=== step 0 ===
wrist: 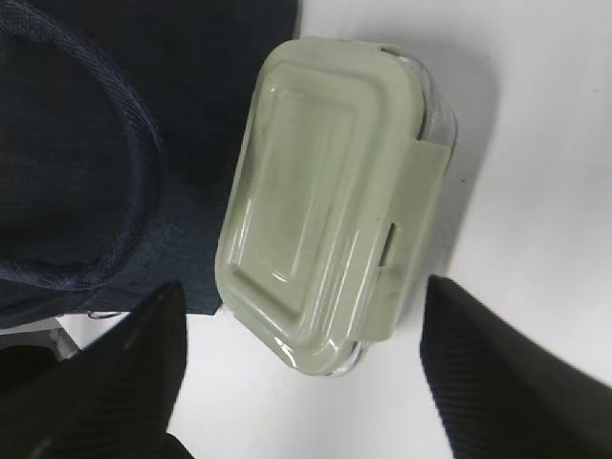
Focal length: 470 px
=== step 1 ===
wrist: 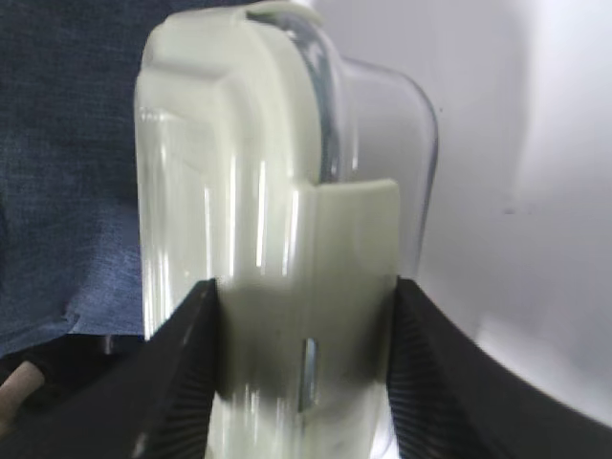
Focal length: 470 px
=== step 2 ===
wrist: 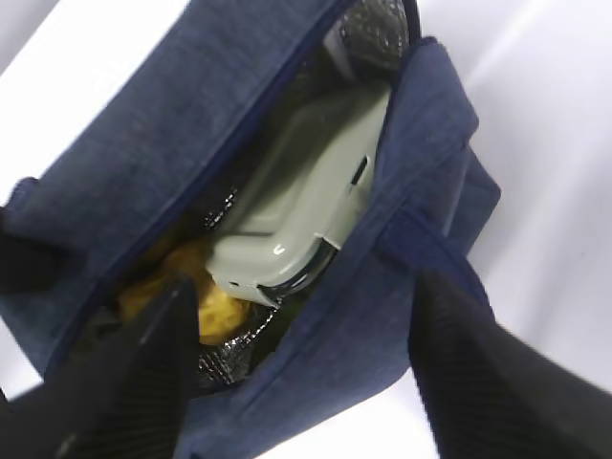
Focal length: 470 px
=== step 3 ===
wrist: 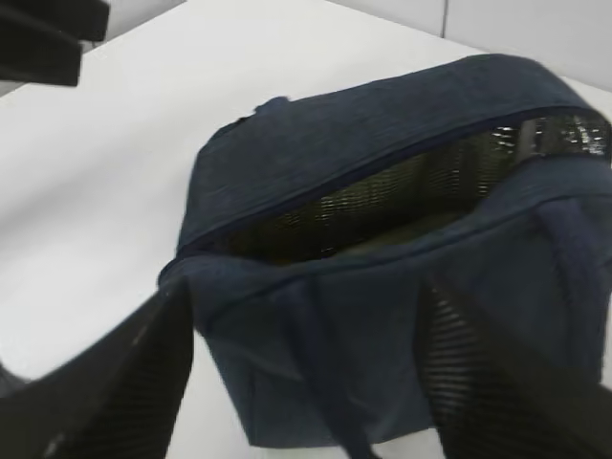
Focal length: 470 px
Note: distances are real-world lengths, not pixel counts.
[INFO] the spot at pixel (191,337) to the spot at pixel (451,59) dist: 56.6 cm
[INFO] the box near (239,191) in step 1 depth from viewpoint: 9.8 cm
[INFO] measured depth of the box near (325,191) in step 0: 19.4 cm
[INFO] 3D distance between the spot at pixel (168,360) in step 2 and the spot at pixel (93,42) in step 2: 50.8 cm
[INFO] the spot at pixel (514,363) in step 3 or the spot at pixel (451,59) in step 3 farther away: the spot at pixel (451,59) in step 3
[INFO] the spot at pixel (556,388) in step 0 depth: 7.2 cm
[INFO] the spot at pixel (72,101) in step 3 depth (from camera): 64.0 cm
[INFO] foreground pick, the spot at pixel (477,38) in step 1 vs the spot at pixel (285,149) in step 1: the spot at pixel (285,149) in step 1
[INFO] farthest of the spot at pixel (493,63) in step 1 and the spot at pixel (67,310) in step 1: the spot at pixel (67,310) in step 1
